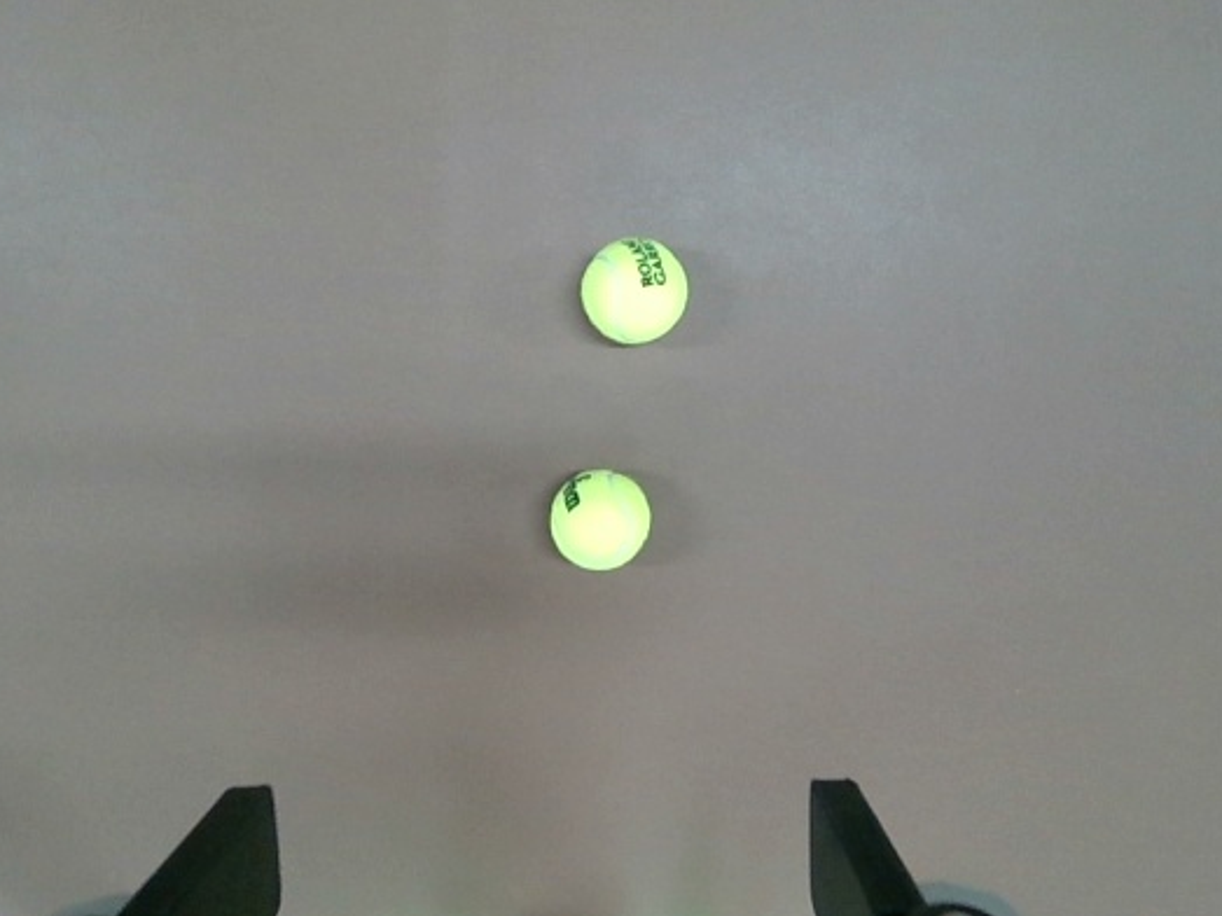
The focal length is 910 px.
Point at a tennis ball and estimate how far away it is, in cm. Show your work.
Pixel: (632, 279)
Edge pixels: (598, 254), (672, 329)
Span in pixels = √((672 − 598)² + (329 − 254)²) = 105 px
Physical span ≈ 6.6 cm
Distance from the camera = focal length × physical span ÷ span in pixels = 910 × 6.6 ÷ 105 = 57.2 cm
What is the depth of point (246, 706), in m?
0.680
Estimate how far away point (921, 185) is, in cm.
60.3
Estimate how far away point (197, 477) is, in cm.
64.7
